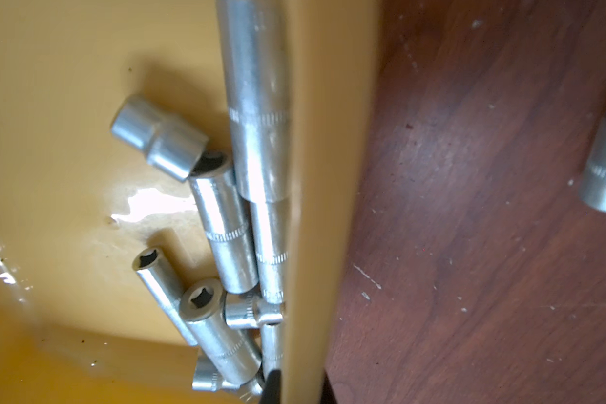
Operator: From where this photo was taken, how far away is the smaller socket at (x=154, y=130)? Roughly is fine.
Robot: 10 centimetres.
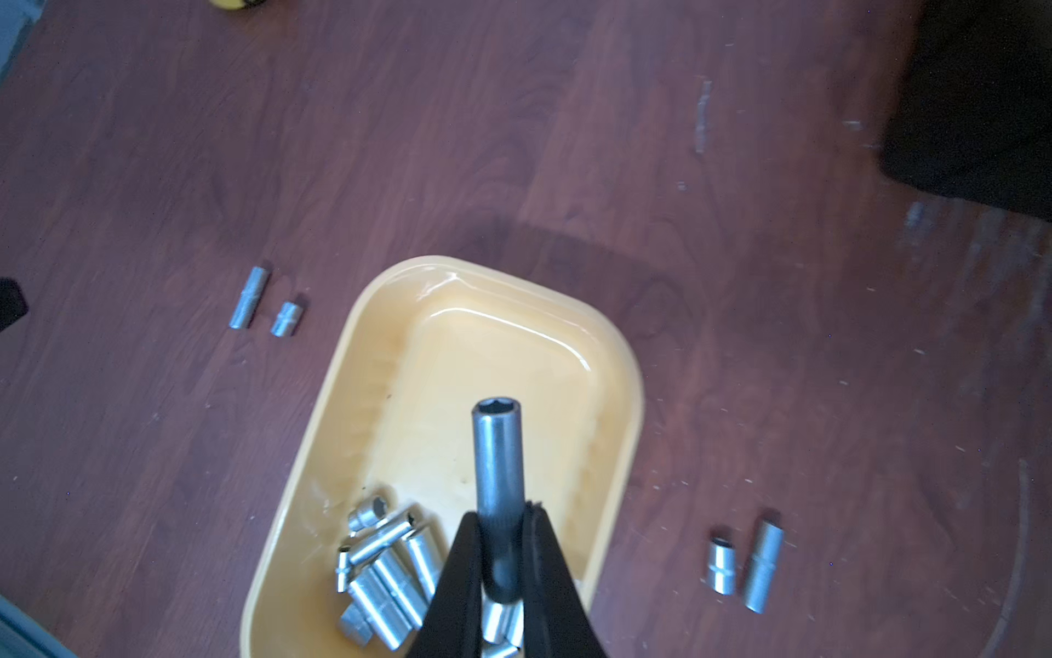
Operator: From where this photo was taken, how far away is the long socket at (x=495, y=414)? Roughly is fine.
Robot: 8 centimetres.
